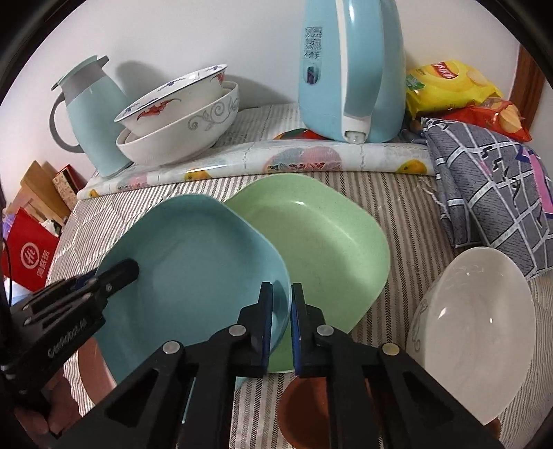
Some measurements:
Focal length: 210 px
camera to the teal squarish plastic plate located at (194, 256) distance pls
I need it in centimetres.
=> 15.2 cm
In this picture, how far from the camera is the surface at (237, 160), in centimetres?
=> 21.8 cm
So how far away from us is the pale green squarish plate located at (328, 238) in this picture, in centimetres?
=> 18.0 cm
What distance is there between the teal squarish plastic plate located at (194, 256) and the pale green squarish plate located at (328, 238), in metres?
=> 0.112 m
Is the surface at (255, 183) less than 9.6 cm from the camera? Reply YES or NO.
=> NO
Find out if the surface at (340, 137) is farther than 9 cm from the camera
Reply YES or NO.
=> YES
